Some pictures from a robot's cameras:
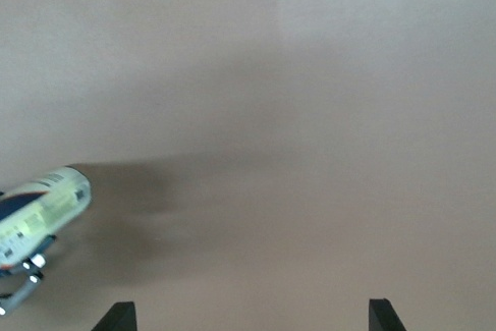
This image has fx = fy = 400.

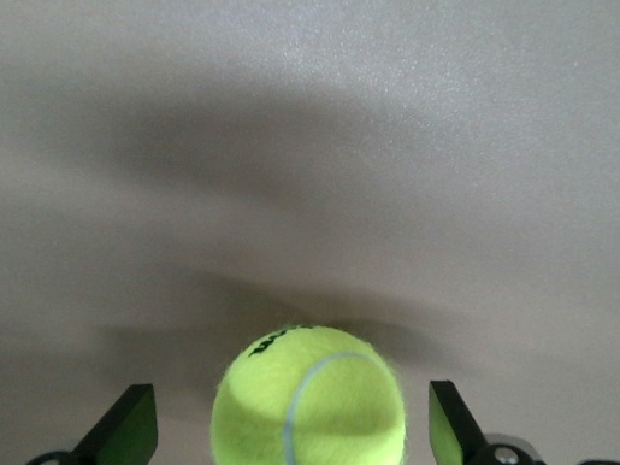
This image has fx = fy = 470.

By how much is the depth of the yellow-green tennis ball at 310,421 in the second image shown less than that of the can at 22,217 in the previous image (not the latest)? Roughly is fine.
31 cm.
